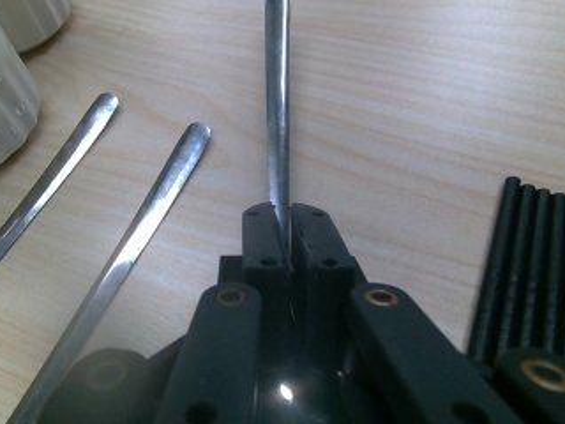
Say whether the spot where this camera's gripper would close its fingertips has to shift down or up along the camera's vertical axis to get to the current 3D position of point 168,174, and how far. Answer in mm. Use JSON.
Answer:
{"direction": "up", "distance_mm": 20}

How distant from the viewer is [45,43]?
16.7 centimetres

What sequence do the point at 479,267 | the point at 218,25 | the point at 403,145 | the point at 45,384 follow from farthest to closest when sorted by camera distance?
the point at 218,25 → the point at 403,145 → the point at 479,267 → the point at 45,384

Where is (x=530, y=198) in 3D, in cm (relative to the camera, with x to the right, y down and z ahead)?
(8.0, -0.4, 13.1)

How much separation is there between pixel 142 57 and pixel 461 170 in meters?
0.137

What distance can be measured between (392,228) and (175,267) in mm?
70

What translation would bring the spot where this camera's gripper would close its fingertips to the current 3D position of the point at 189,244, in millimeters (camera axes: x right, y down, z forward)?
(-28, 4, 8)

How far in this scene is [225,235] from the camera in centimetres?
12.3

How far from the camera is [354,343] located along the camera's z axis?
0.072 metres

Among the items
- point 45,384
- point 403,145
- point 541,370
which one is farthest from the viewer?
point 403,145

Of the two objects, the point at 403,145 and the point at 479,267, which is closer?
the point at 479,267

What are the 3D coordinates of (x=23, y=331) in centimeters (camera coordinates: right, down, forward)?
(-7.6, 3.5, 10.5)

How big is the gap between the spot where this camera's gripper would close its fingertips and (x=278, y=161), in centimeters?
3.4

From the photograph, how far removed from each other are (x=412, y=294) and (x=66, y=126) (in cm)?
13.9

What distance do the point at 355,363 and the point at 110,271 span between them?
0.080 m

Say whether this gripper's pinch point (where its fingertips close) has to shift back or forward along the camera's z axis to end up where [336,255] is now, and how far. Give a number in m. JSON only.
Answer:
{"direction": "back", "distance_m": 0.033}

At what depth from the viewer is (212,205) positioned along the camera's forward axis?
12.8cm

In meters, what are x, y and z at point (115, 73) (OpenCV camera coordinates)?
(-0.072, -0.060, 0.158)

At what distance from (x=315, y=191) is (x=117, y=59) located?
108 millimetres

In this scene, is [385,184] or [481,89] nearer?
[385,184]

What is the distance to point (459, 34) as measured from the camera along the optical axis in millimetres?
176

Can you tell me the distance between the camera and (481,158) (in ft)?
0.467

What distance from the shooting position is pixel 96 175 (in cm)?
13.3

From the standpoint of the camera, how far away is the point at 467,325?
0.113 meters

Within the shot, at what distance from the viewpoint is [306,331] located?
0.080 m

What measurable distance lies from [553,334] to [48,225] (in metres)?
0.155

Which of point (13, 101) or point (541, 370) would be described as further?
point (13, 101)
